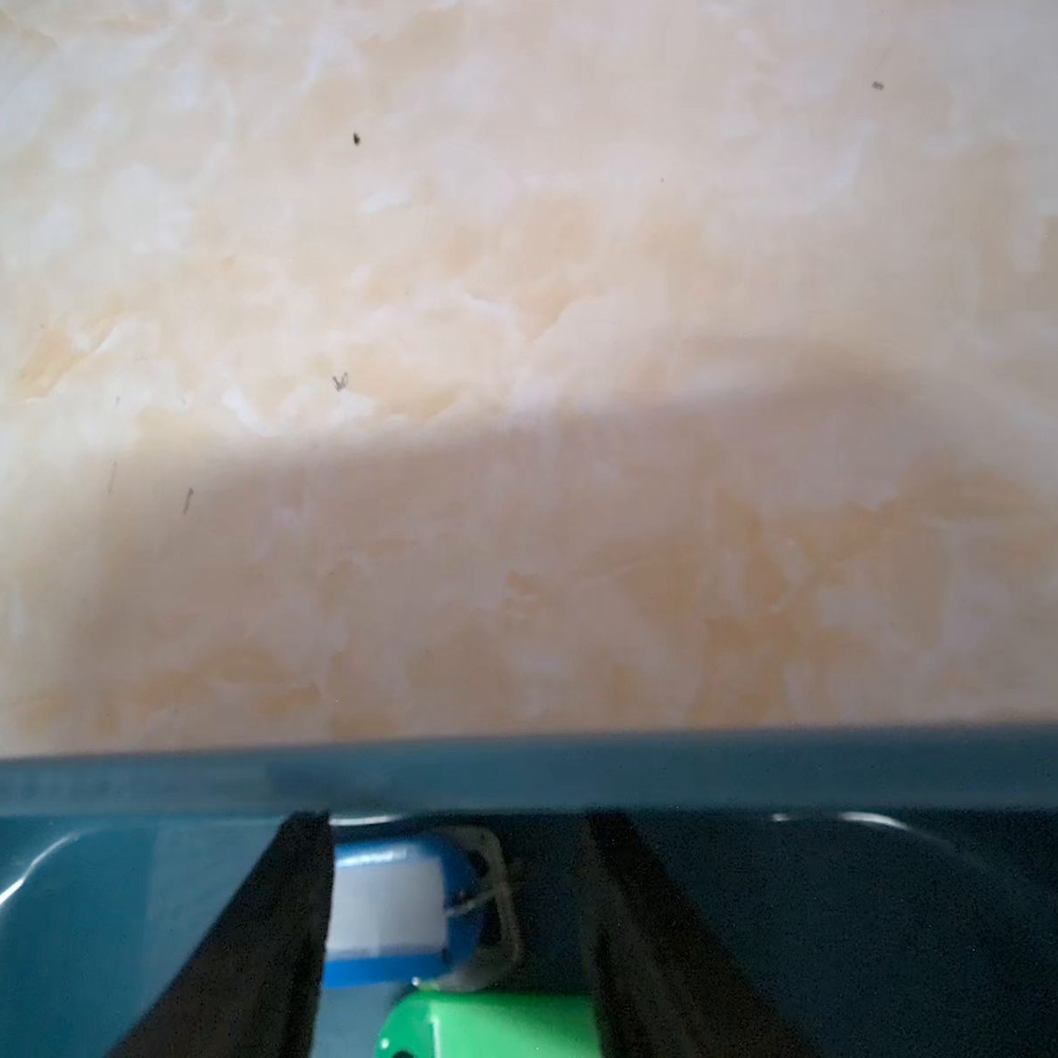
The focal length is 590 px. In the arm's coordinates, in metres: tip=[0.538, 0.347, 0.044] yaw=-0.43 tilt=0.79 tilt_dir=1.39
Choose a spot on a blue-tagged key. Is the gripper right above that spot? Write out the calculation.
Blue-tagged key: pixel (386, 906)
Spot straight below the gripper: (472, 838)
Error right in the picture ≈ -0.016 m
Error up in the picture ≈ -0.012 m
Picture right, in the arm's axes = (cos(yaw), sin(yaw)) = (cos(-0.43), sin(-0.43)) = (0.909, -0.417)
Picture up, in the arm's axes = (-sin(yaw), cos(yaw)) = (0.417, 0.909)
Move = error right · picture right + error up · picture up = -0.016 · (0.909, -0.417) + (-0.012) · (0.417, 0.909) = (-0.020, -0.004) m
Target = tip + move = (0.538, 0.347) + (-0.020, -0.004) = (0.518, 0.343) m
Length of the move = √((-0.020)² + (-0.004)²) = 0.02040 m
Lined up (within 0.02 m)? 0.02040 ≥ 0.02, so no
